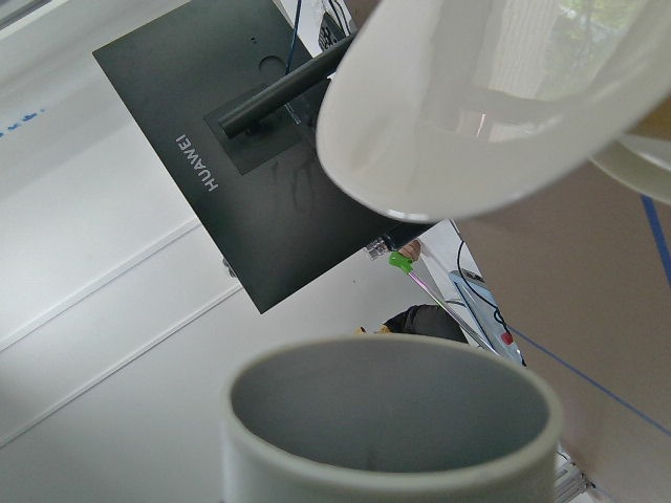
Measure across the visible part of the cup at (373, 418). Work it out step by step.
Real size ≈ 8.9 cm
Edges: (223, 418), (560, 418)
Size in pixels = 560 − 223 = 337 px
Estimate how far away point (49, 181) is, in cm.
238.0
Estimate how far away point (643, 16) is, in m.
0.186
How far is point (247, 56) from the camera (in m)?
0.840
